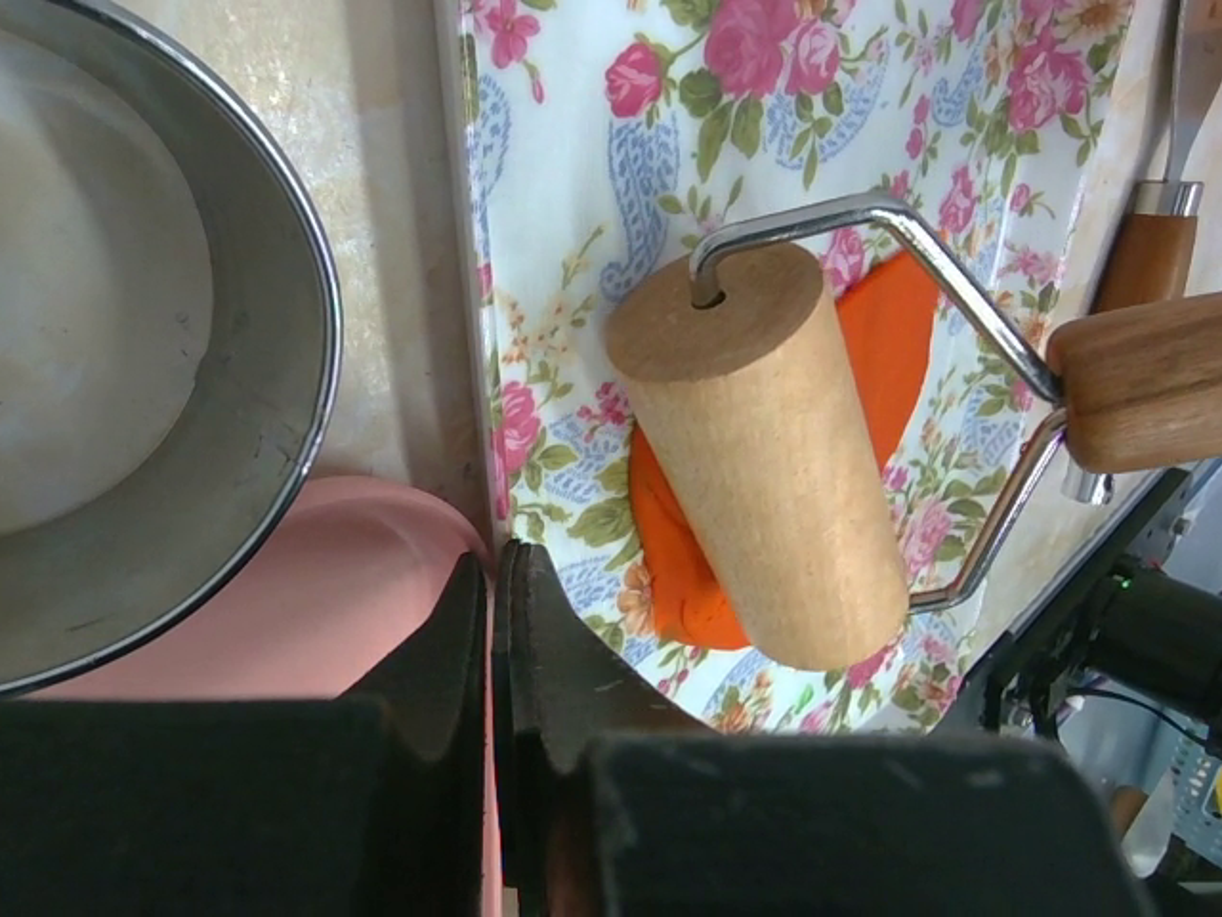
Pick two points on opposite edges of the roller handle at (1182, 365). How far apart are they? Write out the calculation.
Actual span ≈ 2.7 cm
Endpoints: (1171, 302), (1199, 458)
Span in the image = √((1199 - 1171)² + (458 - 302)²) = 158 px
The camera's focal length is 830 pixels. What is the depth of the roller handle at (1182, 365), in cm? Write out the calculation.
Depth = focal length · actual span / span in the image = 830 · 2.7 / 158 = 14.2 cm
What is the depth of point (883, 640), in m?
0.177
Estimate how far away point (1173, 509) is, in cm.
48.3
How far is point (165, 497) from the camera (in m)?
0.112
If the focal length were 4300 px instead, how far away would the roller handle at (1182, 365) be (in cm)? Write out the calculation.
Depth = focal length · actual span / span in the image = 4300 · 2.7 / 158 = 73.5 cm
